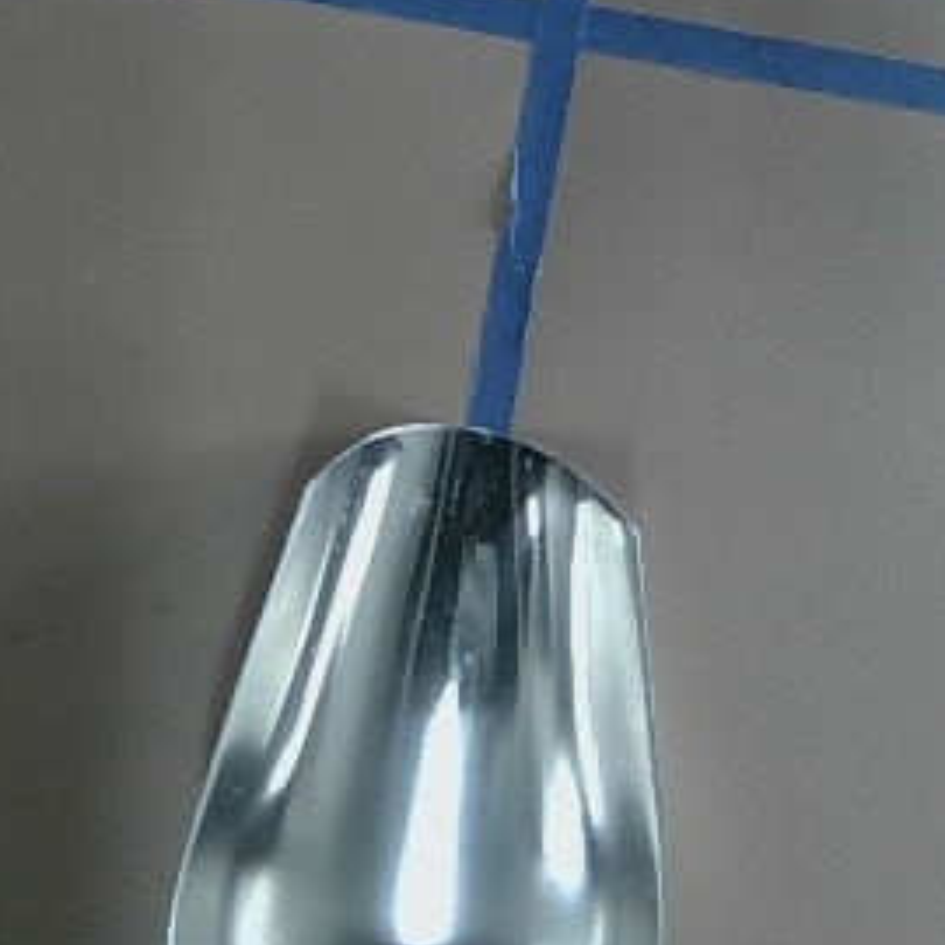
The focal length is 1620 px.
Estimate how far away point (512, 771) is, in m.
0.33
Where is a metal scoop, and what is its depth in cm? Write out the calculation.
Location: (418, 904)
Opposite edges: (204, 789), (652, 789)
Apparent span = 652 - 204 = 448 px
Actual span ≈ 9.3 cm
Depth = focal length * actual span / apparent span = 1620 * 9.3 / 448 = 33.6 cm
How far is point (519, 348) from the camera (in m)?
0.35
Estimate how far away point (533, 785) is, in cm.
33.3
